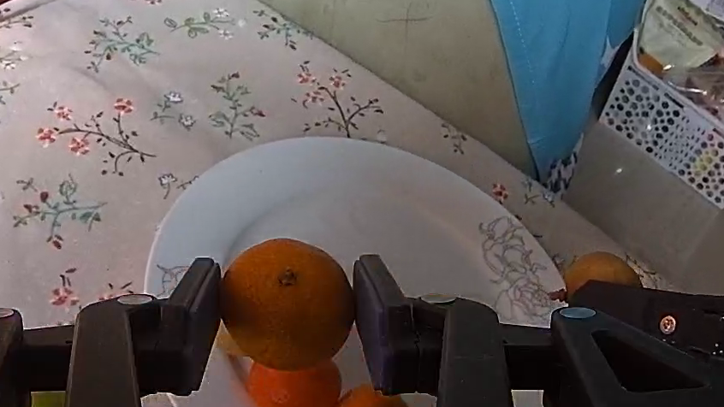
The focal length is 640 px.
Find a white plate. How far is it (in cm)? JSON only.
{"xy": [341, 197], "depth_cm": 31.6}
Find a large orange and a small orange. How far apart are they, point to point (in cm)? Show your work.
Large orange: pixel (283, 293), depth ≈ 13.6 cm
Small orange: pixel (298, 397), depth ≈ 21.0 cm
Gap in the image plane ≈ 6.0 cm
Depth gap = 21.0 - 13.6 = 7.4 cm
Total distance = sqrt(gap in the image plane^2 + depth gap^2) = sqrt(6.0^2 + 7.4^2) = 9.5 cm
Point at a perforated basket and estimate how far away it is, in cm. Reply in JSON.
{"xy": [644, 108], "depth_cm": 110.3}
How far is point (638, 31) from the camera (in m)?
1.06
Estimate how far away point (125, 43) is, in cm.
37.0
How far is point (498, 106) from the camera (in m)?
0.37
